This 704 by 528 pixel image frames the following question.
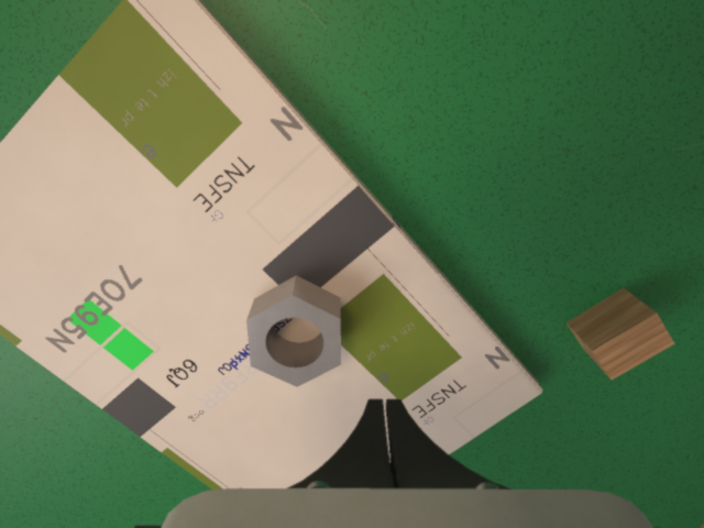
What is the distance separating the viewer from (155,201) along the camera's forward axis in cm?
19.4

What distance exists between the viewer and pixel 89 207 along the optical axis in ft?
0.635

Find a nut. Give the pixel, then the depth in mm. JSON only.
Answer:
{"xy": [286, 352], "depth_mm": 211}

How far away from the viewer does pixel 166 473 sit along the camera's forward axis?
26.3cm

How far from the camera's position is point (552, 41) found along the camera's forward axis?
7.32 inches

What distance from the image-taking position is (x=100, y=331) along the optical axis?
0.215 m

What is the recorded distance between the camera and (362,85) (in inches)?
7.48

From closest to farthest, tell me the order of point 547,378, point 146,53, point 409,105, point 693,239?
point 146,53 < point 409,105 < point 693,239 < point 547,378

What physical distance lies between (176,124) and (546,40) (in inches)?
5.85

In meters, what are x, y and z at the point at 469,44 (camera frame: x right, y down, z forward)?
(0.046, -0.086, 0.186)

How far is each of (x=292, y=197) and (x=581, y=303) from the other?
14.9cm

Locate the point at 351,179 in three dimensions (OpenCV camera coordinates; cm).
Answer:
(0.0, -3.4, 19.3)

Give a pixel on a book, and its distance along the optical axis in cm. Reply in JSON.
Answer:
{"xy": [204, 227], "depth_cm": 19.8}

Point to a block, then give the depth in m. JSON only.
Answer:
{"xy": [620, 332], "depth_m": 0.208}

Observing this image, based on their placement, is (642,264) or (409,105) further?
(642,264)

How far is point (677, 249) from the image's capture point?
221 millimetres

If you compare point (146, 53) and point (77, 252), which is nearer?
point (146, 53)

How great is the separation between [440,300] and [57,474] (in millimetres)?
231

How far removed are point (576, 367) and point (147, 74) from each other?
0.786 feet

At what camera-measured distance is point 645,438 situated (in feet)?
0.864
